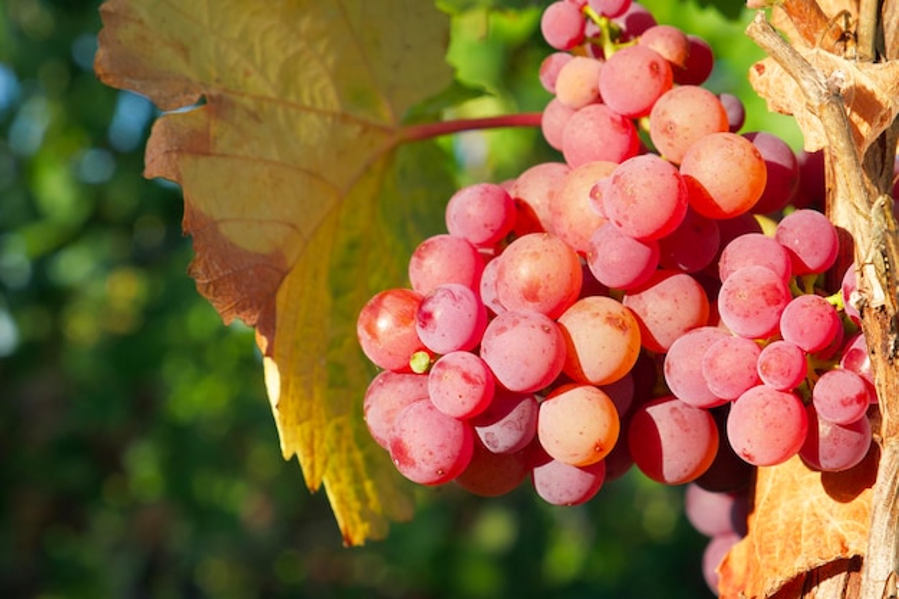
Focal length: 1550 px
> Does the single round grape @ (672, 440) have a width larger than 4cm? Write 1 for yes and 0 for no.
0
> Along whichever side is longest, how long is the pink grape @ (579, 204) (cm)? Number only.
1.6
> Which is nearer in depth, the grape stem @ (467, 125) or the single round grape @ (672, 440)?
single round grape
